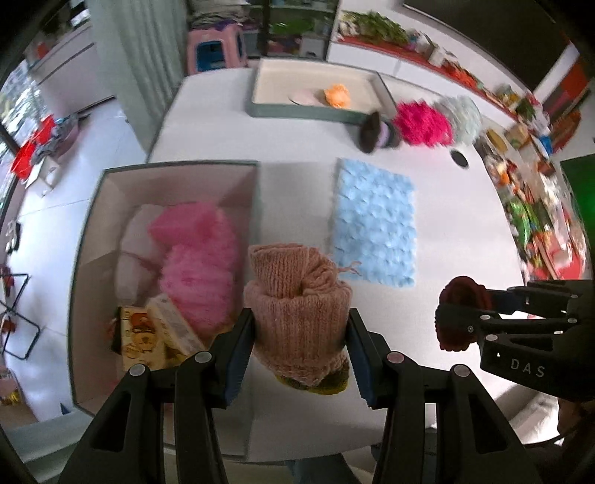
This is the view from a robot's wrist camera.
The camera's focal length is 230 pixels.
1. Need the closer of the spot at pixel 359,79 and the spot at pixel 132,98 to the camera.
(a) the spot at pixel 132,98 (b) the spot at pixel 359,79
b
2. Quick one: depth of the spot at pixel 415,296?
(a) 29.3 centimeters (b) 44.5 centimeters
a
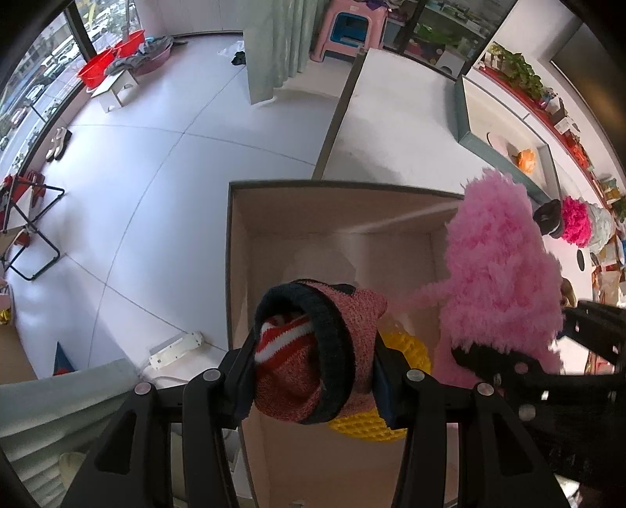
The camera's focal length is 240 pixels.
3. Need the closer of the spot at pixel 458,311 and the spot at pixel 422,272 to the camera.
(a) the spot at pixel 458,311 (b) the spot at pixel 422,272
a
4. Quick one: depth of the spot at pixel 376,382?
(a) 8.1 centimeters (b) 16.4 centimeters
a
